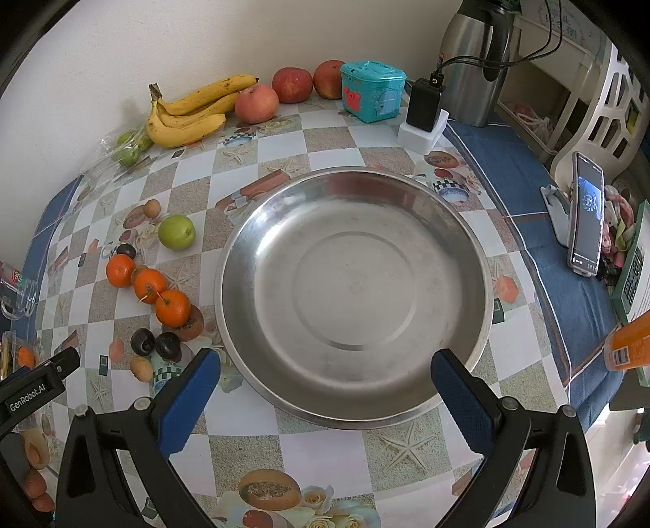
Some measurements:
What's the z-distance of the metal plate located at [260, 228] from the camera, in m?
0.23 m.
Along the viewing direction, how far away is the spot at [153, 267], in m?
0.25 m.
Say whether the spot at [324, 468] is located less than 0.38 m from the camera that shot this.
Yes.
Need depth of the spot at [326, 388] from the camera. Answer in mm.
184 mm.
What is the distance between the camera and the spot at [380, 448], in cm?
16 cm.
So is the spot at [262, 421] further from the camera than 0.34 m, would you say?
No.
